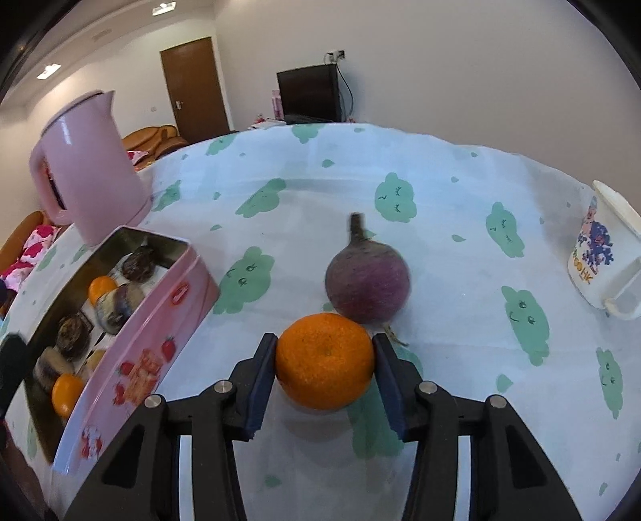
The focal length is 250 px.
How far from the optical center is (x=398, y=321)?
5.85 inches

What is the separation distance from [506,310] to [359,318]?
0.112 metres

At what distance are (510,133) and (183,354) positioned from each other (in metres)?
1.262

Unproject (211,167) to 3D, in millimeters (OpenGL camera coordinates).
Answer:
(-157, 151, -294)

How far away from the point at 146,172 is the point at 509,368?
54.8 cm

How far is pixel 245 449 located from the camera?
0.331 ft

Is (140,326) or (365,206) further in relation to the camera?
(365,206)

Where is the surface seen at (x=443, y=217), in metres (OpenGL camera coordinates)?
(0.118, 0.058, -0.218)

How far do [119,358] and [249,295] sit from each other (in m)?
0.103

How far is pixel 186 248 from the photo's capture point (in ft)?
0.504

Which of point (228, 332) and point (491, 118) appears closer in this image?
point (228, 332)

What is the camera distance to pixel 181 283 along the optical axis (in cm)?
13.7

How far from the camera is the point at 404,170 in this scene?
0.778 ft

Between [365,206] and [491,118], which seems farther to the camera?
[491,118]

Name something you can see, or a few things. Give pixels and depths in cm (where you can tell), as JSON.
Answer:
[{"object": "orange", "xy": [325, 361], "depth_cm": 9.6}, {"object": "purple beet", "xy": [367, 279], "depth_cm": 12.3}, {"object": "white printed cup", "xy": [601, 257]}]

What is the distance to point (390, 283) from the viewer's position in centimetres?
12.2

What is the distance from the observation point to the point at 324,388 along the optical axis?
0.092 m

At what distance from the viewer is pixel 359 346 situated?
0.336ft
